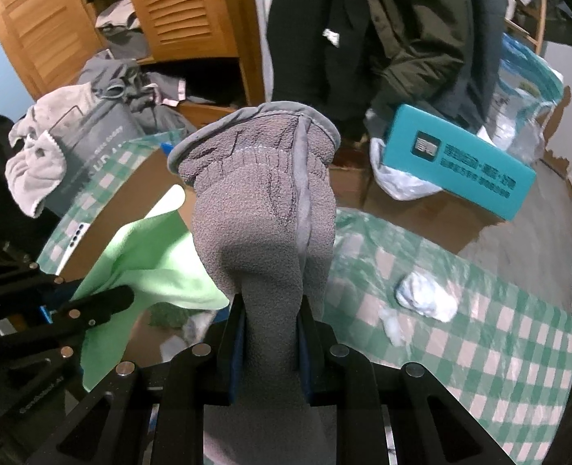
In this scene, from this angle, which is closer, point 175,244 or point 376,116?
point 175,244

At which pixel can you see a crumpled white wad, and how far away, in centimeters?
(425, 296), 24.9 centimeters

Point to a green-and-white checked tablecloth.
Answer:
(485, 322)

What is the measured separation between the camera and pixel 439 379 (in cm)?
24.6

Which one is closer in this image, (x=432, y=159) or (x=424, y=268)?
(x=424, y=268)

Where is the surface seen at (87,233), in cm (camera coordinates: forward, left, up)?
(25.9, 26.4, 0.1)

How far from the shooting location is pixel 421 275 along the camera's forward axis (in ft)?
0.85

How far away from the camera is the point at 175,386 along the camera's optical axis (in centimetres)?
5.4

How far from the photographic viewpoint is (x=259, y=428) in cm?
7.6

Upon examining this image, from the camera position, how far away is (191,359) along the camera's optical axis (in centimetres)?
6.6

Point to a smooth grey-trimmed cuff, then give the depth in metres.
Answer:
(260, 187), 0.101 metres

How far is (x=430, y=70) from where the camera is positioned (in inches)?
12.19

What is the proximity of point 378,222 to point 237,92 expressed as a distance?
945 mm

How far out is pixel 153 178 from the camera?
34.2 centimetres

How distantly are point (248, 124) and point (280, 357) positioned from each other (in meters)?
0.10

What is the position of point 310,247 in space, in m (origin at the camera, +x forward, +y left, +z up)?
(0.113, -0.011, -0.007)

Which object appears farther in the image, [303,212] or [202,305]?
[202,305]

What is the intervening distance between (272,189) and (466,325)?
344 millimetres

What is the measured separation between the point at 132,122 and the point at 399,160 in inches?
25.66

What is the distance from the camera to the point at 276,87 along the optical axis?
50.6 cm
